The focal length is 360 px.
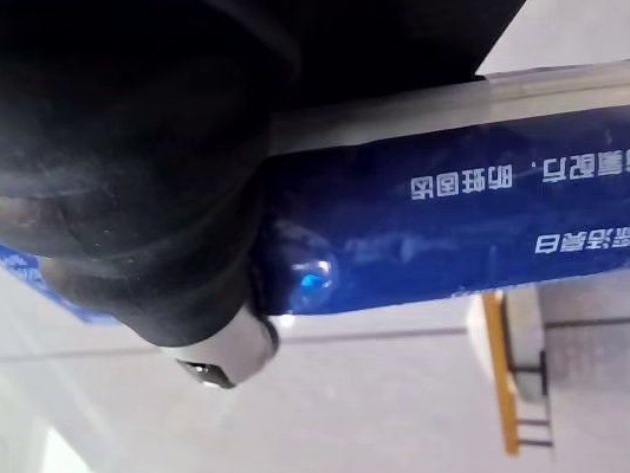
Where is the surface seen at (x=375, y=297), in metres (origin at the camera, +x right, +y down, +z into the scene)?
(0.015, 0.016, 0.093)

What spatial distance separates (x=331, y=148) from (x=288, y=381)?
643mm

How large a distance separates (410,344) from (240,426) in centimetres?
42.6

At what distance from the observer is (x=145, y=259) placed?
0.202 feet

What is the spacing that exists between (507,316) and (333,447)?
1.585 feet

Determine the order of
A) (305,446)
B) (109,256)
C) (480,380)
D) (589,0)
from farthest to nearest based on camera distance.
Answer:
(305,446) > (480,380) > (589,0) > (109,256)

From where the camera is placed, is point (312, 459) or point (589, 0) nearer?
point (589, 0)

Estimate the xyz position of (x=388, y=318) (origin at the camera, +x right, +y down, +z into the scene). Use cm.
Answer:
(11.2, 12.7, 55.6)

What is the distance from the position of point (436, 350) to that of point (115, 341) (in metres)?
0.613

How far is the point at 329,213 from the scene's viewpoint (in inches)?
3.40

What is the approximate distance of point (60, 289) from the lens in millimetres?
66

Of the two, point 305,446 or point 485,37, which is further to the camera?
point 305,446

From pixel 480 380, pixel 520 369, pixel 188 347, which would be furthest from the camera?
pixel 480 380

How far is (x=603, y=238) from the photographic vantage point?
9.0 centimetres

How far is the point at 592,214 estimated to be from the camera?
0.088 meters

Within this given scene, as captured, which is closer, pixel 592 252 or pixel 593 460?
pixel 592 252

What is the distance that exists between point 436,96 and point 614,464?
78.9 cm

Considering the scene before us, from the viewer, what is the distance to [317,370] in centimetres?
62.8

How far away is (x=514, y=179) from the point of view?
0.086 m

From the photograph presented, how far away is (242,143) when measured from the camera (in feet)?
0.203

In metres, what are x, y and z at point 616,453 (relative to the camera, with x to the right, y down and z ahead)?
(0.473, 0.341, 0.574)

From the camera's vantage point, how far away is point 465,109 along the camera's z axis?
8.1cm

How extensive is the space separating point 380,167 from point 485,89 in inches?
1.04
